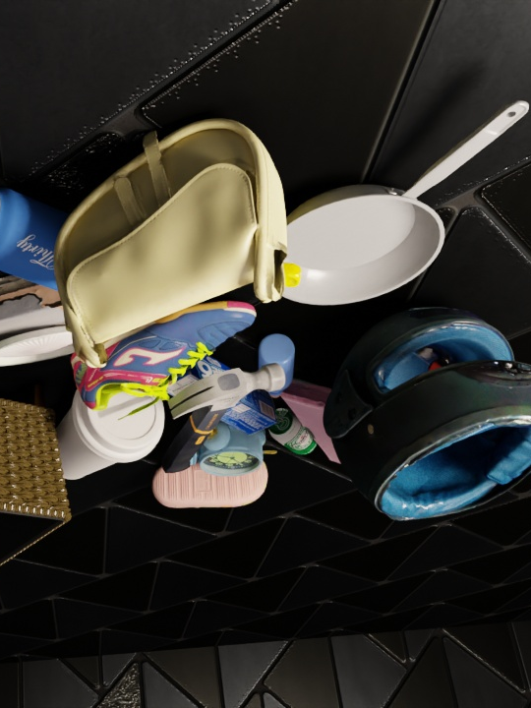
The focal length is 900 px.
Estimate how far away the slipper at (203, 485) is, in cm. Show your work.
Opposite edges: (152, 487), (267, 485)
Actual span across the view ≈ 19.7 cm
Span in pixels = √((267 - 152)² + (487 - 485)²) = 115 px
Distance from the camera = focal length × actual span / span in pixels = 900 × 19.7 / 115 = 154.2 cm
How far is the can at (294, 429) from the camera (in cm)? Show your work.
Opposite edges: (275, 409), (313, 450)
Actual span across the view ≈ 8.9 cm
Span in pixels = √((313 - 275)² + (450 - 409)²) = 56 px
Distance from the camera = focal length × actual span / span in pixels = 900 × 8.9 / 56 = 143.0 cm
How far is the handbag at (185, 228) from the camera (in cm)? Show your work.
Opposite edges: (55, 277), (284, 192)
Actual span across the view ≈ 22.6 cm
Span in pixels = √((284 - 55)² + (277 - 192)²) = 244 px
Distance from the camera = focal length × actual span / span in pixels = 900 × 22.6 / 244 = 83.4 cm
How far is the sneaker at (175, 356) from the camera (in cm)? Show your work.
Opposite edges: (77, 389), (255, 317)
Actual span across the view ≈ 23.8 cm
Span in pixels = √((255 - 77)² + (389 - 317)²) = 192 px
Distance from the camera = focal length × actual span / span in pixels = 900 × 23.8 / 192 = 111.6 cm
